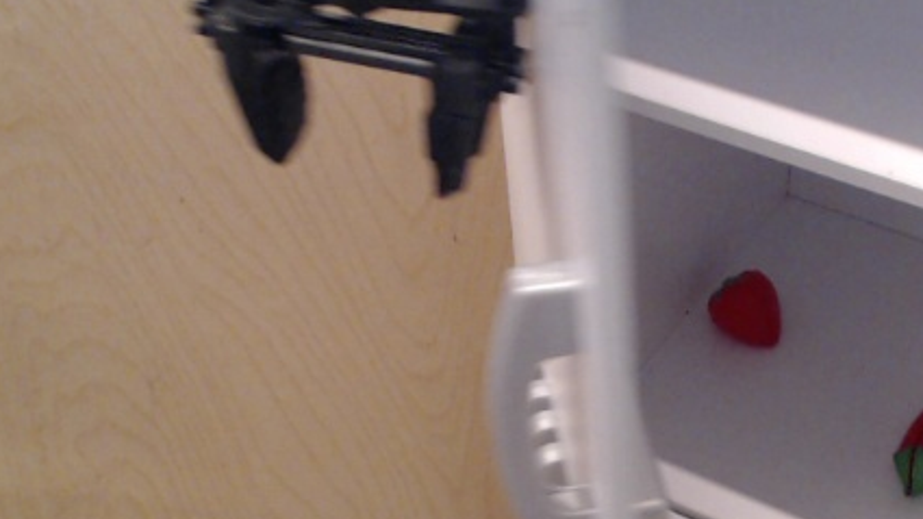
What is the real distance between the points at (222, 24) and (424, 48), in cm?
5.9
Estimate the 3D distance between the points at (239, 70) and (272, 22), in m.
0.018
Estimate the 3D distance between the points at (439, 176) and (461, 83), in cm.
3.9
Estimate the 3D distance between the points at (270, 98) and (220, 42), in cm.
2.3
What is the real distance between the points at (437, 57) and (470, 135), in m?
0.025
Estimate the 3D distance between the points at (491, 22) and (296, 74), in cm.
7.5
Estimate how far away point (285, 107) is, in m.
0.420
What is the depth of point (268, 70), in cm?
40.2
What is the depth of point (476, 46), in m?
0.384
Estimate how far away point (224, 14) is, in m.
0.389
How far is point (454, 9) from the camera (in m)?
0.373
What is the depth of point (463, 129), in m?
0.396
